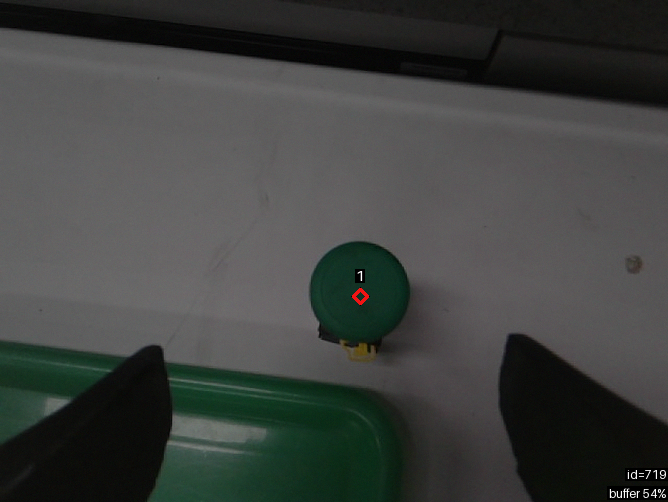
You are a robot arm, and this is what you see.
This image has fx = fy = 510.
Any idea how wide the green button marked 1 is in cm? The green button marked 1: about 3.6 cm.
